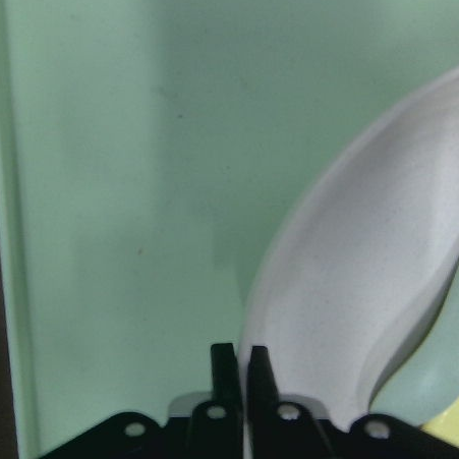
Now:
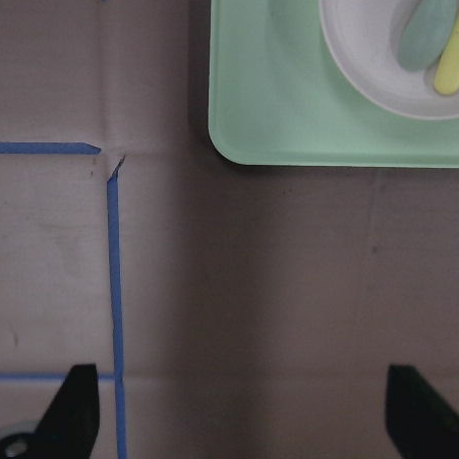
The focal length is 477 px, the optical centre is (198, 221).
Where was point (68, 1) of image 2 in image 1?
out of view
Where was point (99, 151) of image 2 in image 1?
out of view
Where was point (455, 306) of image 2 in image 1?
out of view
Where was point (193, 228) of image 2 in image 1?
out of view
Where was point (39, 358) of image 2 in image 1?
out of view
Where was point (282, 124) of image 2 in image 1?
hidden
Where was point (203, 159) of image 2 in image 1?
out of view
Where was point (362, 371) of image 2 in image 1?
out of view
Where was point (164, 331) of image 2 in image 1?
out of view
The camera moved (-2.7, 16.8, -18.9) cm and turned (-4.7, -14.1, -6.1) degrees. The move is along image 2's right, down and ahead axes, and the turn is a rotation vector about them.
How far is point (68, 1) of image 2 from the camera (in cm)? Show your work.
Match in image 1: out of view, so can't triangulate
Estimated depth ≈ 38.2 cm
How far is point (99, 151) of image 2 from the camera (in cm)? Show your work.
Match in image 1: out of view, so can't triangulate
Estimated depth ≈ 42.1 cm
